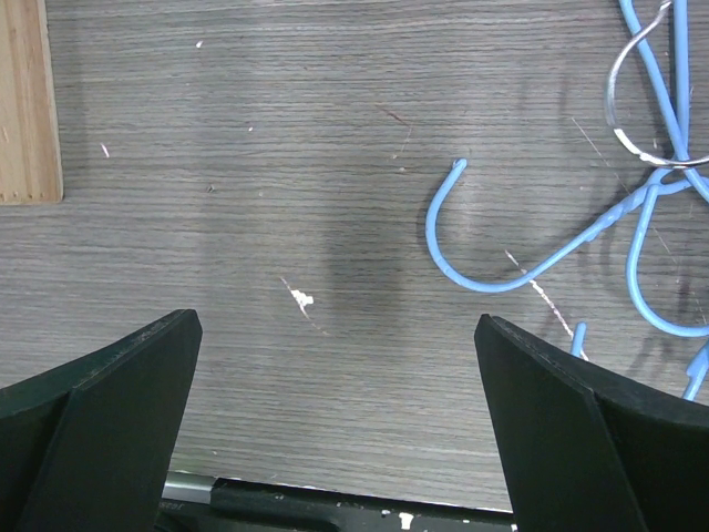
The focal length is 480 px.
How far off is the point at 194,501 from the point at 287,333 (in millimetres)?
109

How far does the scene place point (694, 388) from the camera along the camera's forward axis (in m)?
0.195

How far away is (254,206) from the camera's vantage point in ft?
0.743

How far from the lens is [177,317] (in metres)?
0.135

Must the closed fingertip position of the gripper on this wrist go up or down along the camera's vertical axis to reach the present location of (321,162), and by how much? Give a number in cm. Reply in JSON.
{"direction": "up", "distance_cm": 6.6}

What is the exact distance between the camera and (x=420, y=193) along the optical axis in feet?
0.708

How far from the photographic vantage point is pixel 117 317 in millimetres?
244

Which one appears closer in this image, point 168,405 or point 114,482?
point 114,482

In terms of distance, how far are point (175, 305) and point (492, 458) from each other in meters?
0.172

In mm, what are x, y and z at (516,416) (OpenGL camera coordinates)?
(39, -36, -115)

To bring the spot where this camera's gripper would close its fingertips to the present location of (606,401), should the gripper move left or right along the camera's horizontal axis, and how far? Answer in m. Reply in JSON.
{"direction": "right", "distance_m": 0.048}

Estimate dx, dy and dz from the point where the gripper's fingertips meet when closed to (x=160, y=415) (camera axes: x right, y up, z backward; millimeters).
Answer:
(-42, -18, 31)

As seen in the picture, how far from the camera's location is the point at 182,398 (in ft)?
0.441

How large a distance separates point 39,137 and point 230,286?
0.372 ft

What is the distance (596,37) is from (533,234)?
8.4 centimetres

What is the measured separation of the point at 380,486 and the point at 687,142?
0.206 meters

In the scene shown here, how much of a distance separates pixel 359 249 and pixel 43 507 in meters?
0.165

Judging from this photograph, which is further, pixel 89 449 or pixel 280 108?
pixel 280 108

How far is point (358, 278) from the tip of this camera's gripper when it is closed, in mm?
77

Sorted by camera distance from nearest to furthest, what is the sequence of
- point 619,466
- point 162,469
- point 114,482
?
point 619,466 < point 114,482 < point 162,469

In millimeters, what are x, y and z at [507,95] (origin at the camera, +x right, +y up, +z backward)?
(65, 72, -205)

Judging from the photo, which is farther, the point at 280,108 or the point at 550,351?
the point at 280,108

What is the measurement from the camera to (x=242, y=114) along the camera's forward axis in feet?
0.725

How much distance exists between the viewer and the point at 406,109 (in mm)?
211

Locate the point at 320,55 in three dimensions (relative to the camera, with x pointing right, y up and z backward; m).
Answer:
(-0.015, 0.093, -0.213)

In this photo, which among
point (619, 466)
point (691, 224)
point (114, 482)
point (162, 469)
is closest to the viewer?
point (619, 466)

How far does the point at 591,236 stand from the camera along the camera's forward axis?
0.673 feet
